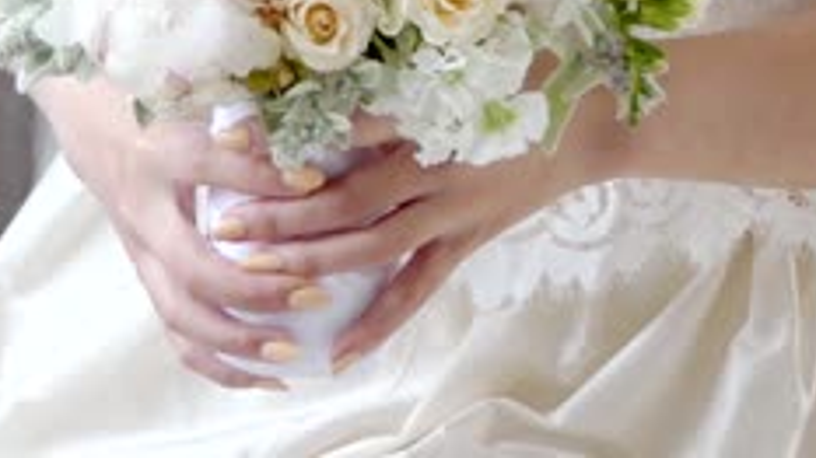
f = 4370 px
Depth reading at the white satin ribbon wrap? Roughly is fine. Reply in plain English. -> The depth of the white satin ribbon wrap is 1.9 meters.
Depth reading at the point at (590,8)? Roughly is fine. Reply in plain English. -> The depth of the point at (590,8) is 1.8 meters.
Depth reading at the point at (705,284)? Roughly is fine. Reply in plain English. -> The depth of the point at (705,284) is 2.0 meters.
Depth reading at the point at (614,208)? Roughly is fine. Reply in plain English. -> The depth of the point at (614,208) is 2.0 meters.
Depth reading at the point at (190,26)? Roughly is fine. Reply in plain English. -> The depth of the point at (190,26) is 1.7 meters.
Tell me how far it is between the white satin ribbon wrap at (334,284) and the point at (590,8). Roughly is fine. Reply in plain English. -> The 3D distance between the white satin ribbon wrap at (334,284) and the point at (590,8) comes to 0.2 meters.
